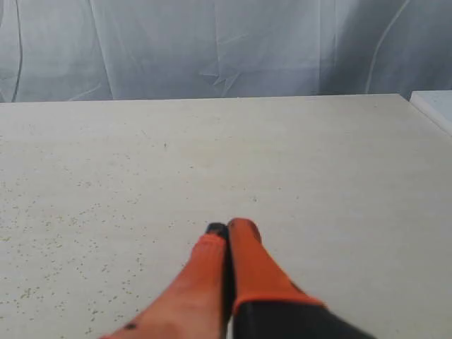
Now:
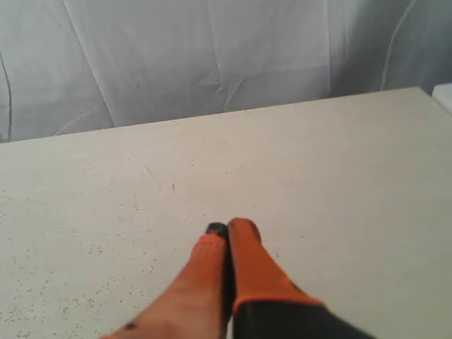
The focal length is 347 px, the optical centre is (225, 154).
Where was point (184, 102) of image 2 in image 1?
[183, 89]
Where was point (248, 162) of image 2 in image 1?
[236, 131]
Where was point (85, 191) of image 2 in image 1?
[81, 142]
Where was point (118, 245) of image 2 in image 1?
[107, 181]
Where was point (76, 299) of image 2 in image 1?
[61, 217]
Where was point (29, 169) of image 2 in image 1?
[29, 123]
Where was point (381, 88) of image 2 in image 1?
[366, 92]
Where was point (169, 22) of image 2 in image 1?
[177, 11]
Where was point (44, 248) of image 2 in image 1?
[36, 179]
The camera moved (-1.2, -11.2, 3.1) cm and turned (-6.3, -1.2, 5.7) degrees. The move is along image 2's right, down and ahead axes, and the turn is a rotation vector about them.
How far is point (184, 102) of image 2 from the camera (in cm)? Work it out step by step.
Match in image 1: (183, 89)
Lens distortion: small
Corrected for the turn = (183, 89) rotated by (6.3, 1.2, -5.7) degrees = (181, 53)
Parallax in y = 53 - 102 = -49 px
Pixels from centre = 53 - 154 = -101 px
Depth = (focal length * move down - pixels from centre * move ahead) / parallax = (347 * (-11.2) - (-101) * 3.1) / (-49) = (-3886.4 - (-313.1)) / (-49) = -3573.3 / (-49) = 72.9 cm
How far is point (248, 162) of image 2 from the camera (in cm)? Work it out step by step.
Match in image 1: (236, 131)
Lens distortion: small
Corrected for the turn = (236, 131) rotated by (6.3, 1.2, -5.7) degrees = (239, 91)
Parallax in y = 91 - 162 = -71 px
Pixels from centre = 91 - 154 = -63 px
Depth = (focal length * move down - pixels from centre * move ahead) / parallax = (347 * (-11.2) - (-63) * 3.1) / (-71) = (-3886.4 - (-195.3)) / (-71) = -3691.1 / (-71) = 52.0 cm
